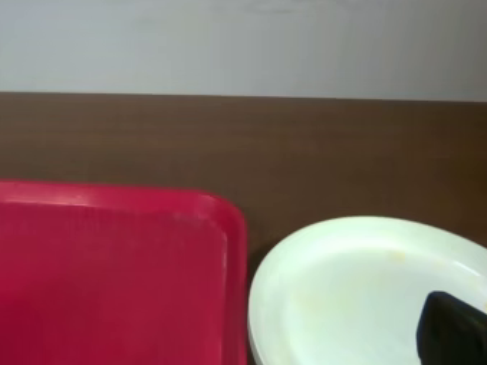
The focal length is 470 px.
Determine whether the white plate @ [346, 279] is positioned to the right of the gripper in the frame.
yes
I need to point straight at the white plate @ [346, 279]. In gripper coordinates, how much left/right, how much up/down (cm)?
Go 10.6 centimetres to the right and 15.3 centimetres down.
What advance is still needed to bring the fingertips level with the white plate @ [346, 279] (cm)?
Still 18.7 centimetres.
